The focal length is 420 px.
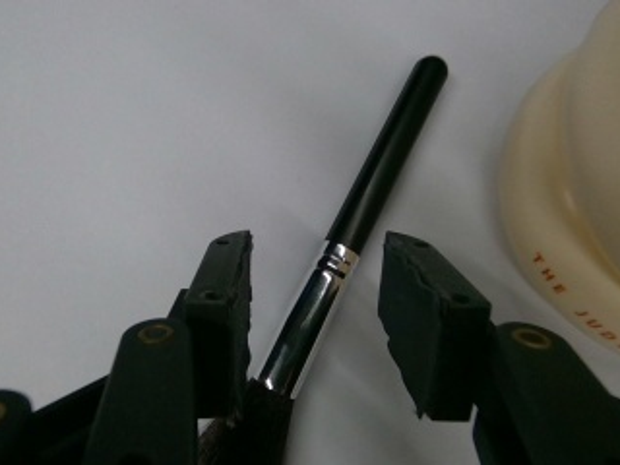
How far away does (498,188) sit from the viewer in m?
0.14

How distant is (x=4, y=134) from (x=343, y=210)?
13.2cm

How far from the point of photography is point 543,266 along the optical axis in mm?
118

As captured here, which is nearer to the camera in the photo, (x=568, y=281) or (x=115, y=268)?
(x=568, y=281)

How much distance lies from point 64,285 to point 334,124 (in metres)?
0.11

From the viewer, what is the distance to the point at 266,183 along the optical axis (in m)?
0.14

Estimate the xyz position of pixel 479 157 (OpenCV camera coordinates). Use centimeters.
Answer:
(5.6, -2.5, 14.6)

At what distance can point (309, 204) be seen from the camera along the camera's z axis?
0.470 feet

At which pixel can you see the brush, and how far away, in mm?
[349,233], 133 mm

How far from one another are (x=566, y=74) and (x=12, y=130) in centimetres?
18.6

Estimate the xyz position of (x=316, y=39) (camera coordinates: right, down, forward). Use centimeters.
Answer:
(0.2, -7.2, 15.8)

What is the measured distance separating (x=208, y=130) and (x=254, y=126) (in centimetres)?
1.7

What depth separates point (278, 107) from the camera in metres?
0.15

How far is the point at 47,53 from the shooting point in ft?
0.52

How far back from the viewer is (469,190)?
143 millimetres

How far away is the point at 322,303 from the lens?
12.7cm

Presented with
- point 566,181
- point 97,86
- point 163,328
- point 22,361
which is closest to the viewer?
point 163,328

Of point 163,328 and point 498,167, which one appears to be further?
point 498,167
